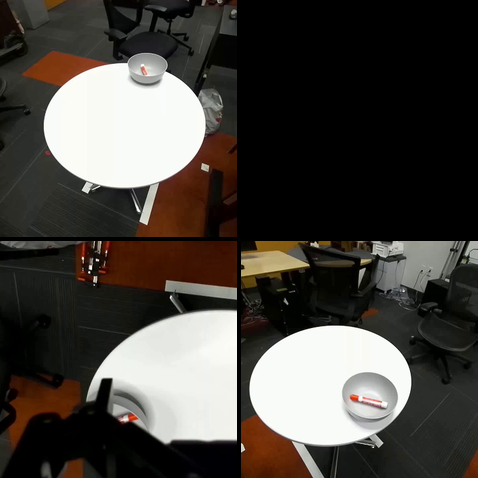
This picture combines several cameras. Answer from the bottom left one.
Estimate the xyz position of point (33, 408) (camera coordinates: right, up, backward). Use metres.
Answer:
(-0.582, -0.335, -1.700)

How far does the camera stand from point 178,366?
18.96 inches

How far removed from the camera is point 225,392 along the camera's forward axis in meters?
0.478

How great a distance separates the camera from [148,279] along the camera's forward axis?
1.152 m

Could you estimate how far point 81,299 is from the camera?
1272 millimetres

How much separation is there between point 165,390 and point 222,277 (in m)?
0.782

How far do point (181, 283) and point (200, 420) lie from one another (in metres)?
0.779

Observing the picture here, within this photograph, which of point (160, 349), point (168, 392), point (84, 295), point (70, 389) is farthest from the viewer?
point (70, 389)

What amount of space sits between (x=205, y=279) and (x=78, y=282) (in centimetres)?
62.2

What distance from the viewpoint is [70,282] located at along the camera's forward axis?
4.122 ft

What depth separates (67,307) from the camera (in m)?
1.318

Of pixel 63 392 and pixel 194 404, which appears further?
pixel 63 392

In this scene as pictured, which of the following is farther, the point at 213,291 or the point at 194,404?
the point at 213,291

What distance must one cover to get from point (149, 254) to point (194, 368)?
0.804 metres

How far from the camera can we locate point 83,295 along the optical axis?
4.143ft

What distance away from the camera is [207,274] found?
3.504ft

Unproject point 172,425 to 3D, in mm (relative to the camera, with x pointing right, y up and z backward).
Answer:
(125, -152, -548)

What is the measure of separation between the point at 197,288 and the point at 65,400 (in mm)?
1051

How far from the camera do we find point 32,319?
4.609 ft

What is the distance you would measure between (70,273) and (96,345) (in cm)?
39.6

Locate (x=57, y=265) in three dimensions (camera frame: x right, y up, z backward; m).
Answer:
(-0.304, 0.472, -1.238)

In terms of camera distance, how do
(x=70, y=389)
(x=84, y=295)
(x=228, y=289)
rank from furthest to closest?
1. (x=70, y=389)
2. (x=84, y=295)
3. (x=228, y=289)

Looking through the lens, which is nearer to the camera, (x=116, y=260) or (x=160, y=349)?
(x=160, y=349)
